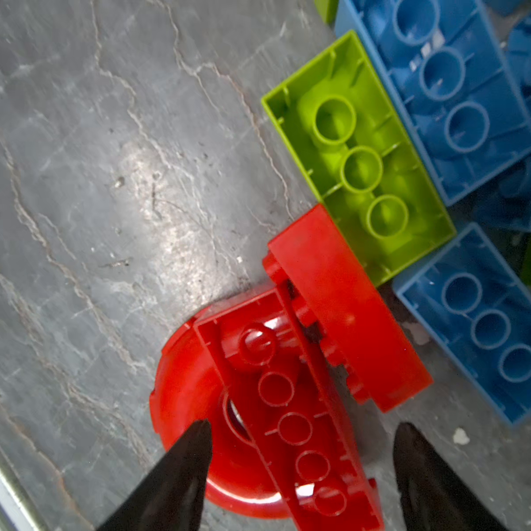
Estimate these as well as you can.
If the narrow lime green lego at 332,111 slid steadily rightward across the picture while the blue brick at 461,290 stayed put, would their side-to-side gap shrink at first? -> Yes
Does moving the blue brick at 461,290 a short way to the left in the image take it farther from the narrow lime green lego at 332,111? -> No
